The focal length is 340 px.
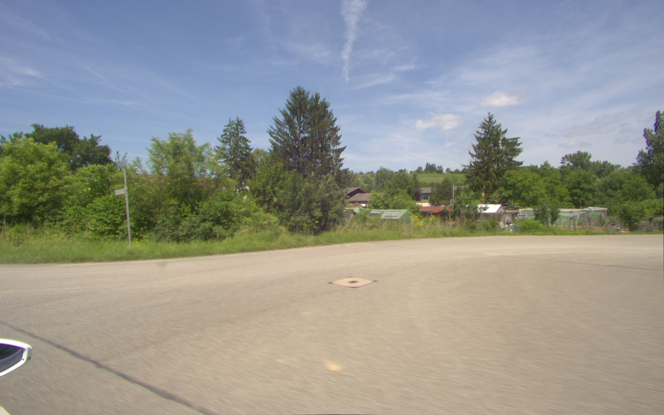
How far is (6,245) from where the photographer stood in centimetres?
1233

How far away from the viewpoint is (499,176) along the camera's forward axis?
62.4m

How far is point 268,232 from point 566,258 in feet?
35.5

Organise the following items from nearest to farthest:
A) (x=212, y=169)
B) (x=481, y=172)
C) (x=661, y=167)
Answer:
(x=212, y=169), (x=481, y=172), (x=661, y=167)

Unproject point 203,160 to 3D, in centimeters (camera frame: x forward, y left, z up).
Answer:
(1767, 671, 264)

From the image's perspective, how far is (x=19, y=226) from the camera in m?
16.5

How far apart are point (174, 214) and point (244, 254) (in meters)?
6.13

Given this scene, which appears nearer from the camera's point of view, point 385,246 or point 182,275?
point 182,275

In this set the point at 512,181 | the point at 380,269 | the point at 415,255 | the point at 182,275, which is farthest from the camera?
the point at 512,181

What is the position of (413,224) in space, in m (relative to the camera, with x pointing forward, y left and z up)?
(19.45, -4.65, -0.61)

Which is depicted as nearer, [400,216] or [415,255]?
[415,255]

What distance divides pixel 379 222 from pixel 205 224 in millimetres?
9783

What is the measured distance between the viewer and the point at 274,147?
60226 millimetres

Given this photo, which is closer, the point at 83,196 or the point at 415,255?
the point at 415,255

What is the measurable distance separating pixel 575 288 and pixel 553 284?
47 centimetres

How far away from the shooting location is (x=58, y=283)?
724cm

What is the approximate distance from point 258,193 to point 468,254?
14158 millimetres

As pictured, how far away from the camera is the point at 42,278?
7.66 metres

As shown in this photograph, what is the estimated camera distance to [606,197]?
64028 millimetres

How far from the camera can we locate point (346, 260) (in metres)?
10.4

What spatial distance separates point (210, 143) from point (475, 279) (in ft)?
46.9

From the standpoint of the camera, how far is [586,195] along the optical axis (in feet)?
253

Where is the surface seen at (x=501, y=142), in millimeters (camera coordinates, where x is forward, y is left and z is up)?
(61293, -30590, 12416)
